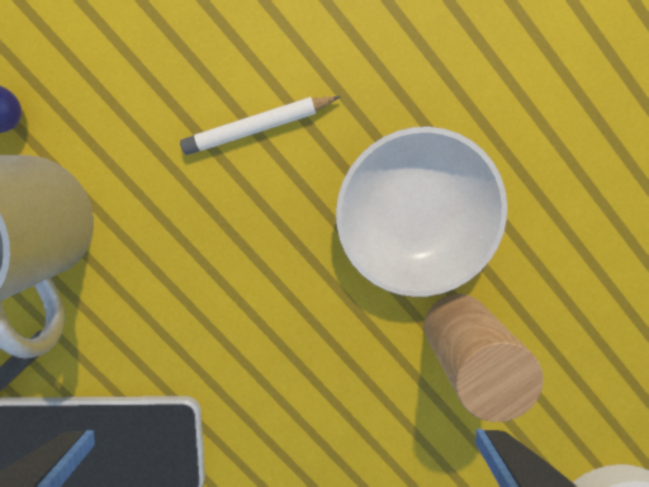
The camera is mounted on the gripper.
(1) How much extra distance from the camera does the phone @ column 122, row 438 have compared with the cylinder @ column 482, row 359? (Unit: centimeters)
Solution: 8.9 cm.
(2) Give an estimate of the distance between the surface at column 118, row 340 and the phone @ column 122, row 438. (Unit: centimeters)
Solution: 6.7 cm.
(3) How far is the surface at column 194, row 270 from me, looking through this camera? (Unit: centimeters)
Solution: 30.7 cm.
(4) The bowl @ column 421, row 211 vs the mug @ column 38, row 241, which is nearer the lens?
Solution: The mug.
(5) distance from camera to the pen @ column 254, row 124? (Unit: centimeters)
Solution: 28.0 cm.
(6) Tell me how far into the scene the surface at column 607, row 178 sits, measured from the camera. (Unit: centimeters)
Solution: 29.5 cm.
